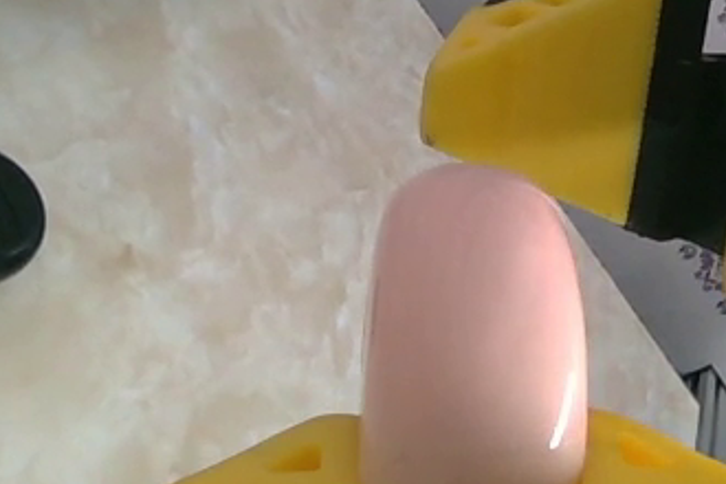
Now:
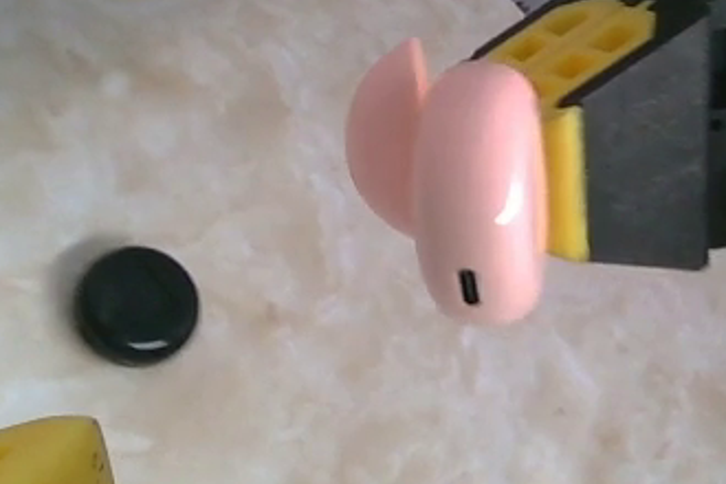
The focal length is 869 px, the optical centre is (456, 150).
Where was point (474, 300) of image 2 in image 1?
moved
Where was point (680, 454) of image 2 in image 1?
hidden
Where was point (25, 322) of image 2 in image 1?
out of view
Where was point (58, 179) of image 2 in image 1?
out of view
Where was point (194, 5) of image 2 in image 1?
out of view
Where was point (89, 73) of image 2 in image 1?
out of view
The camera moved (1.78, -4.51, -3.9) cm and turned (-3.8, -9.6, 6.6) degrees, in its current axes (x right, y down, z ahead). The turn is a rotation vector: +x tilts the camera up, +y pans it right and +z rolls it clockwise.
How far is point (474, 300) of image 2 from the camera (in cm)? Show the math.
Match in image 1: it moved, so can't triangulate
Depth ≈ 14.6 cm
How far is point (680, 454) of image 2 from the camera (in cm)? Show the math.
Match in image 1: hidden, so can't triangulate
Depth ≈ 52.0 cm
